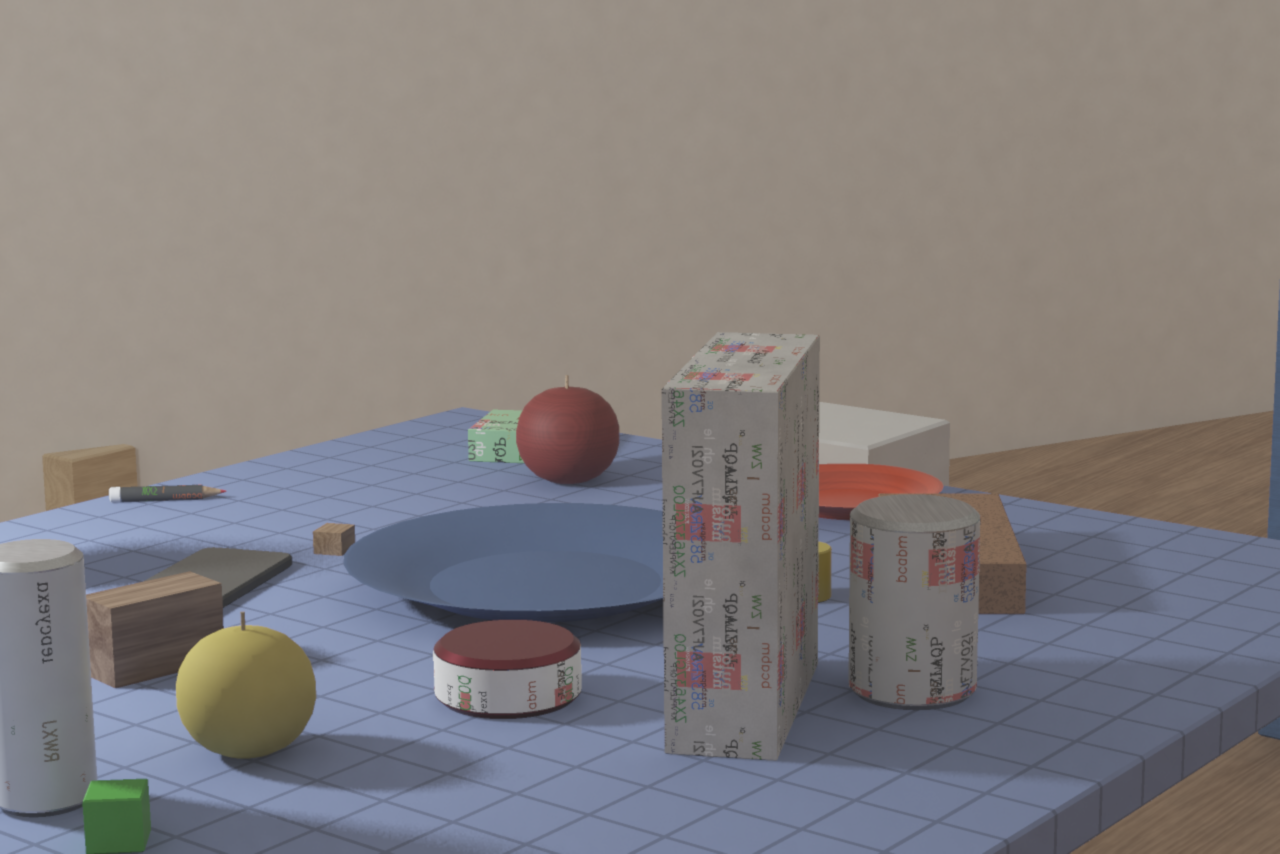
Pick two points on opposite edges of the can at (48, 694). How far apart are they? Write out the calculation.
Physical size ≈ 13.9 cm
Endpoints: (48, 815), (49, 539)
Size in the image = √((49 - 48)² + (815 - 539)²) = 276 px
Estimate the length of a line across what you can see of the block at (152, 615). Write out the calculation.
Physical size ≈ 5.8 cm
Endpoints: (145, 581), (166, 675)
Size in the image = √((166 - 145)² + (675 - 581)²) = 96 px
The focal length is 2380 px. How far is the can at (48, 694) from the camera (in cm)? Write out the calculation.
Distance = focal length · physical size / size in the image = 2380 · 13.9 / 276 = 119.9 cm
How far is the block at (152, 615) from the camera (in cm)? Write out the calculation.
Distance = focal length · physical size / size in the image = 2380 · 5.8 / 96 = 143.8 cm
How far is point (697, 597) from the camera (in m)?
1.265
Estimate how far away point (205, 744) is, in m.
1.272
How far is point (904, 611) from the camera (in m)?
1.338
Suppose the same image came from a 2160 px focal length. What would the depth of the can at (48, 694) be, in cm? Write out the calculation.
Distance = focal length · physical size / size in the image = 2160 · 13.9 / 276 = 108.8 cm
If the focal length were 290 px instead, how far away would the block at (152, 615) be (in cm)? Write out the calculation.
Distance = focal length · physical size / size in the image = 290 · 5.8 / 96 = 17.5 cm
